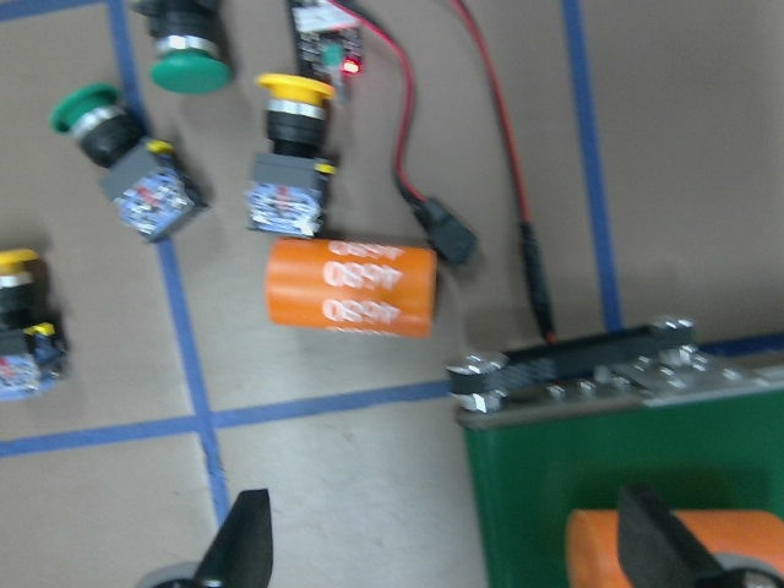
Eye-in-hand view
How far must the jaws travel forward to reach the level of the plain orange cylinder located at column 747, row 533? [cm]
6.7 centimeters
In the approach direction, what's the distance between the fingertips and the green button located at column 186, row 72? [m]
0.134 meters
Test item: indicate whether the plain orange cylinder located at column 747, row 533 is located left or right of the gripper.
Right
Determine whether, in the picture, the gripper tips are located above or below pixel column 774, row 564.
Above
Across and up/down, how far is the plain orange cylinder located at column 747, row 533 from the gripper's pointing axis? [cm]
Right 13.1 centimeters, down 4.7 centimeters
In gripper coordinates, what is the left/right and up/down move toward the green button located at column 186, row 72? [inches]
Left 4.5 inches, up 6.0 inches
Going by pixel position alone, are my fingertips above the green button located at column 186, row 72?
No
